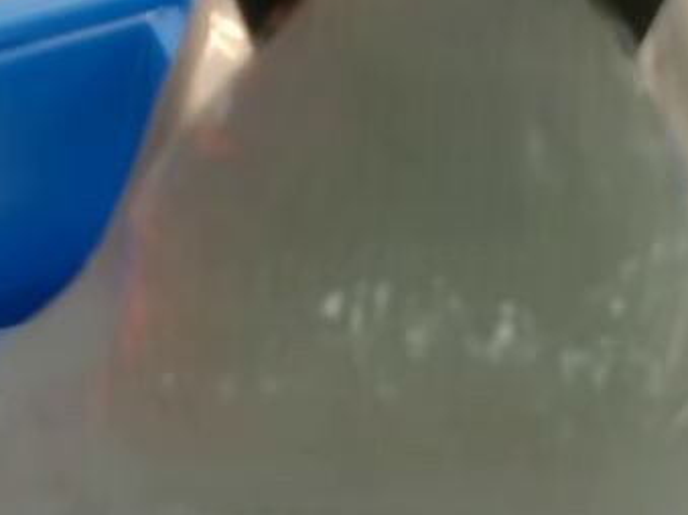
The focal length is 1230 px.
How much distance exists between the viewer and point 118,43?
25.8 centimetres

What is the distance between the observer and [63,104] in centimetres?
26.7

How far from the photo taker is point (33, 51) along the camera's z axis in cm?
24.9

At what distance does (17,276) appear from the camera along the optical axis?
1.081ft

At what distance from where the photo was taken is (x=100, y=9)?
25.3cm

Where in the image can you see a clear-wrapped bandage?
(427, 333)

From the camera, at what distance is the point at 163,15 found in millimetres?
259

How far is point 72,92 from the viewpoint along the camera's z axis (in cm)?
26.5

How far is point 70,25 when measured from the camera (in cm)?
25.1
